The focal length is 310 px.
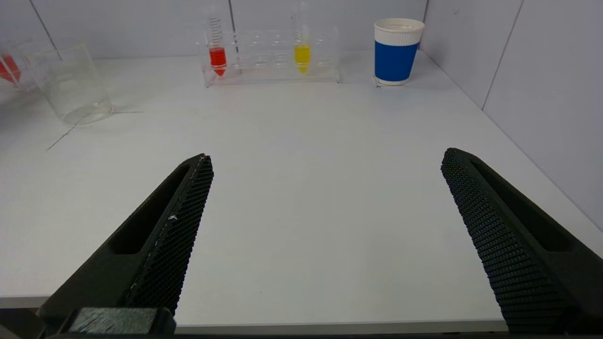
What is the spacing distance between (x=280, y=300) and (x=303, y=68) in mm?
414

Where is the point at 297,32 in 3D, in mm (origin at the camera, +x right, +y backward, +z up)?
(-14, -647, 299)

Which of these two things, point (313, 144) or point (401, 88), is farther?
point (401, 88)

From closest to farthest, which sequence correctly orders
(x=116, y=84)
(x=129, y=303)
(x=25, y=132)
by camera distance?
(x=129, y=303), (x=25, y=132), (x=116, y=84)

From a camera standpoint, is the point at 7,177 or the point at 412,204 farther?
the point at 7,177

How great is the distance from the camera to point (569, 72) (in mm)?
292

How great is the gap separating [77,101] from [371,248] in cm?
44.6

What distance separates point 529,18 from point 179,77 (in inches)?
21.35

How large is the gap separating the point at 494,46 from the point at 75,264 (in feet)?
1.746

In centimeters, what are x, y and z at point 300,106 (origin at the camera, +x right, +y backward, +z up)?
(-0.5, -46.8, 10.3)

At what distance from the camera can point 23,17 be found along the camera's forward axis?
630mm

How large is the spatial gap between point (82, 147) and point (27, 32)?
471 mm

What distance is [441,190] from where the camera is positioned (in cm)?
31.2

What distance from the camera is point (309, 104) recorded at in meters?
0.469

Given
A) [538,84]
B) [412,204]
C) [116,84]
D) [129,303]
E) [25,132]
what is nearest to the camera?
[129,303]

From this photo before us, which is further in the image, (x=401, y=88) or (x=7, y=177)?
(x=401, y=88)

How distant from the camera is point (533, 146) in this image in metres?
0.343

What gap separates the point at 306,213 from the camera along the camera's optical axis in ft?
0.962

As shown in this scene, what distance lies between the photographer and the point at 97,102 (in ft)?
1.473

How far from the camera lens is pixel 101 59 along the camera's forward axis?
0.683m

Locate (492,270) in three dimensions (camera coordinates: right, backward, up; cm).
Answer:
(5.5, -8.8, -2.8)

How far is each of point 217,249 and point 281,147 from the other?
0.532ft

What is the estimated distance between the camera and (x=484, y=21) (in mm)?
426
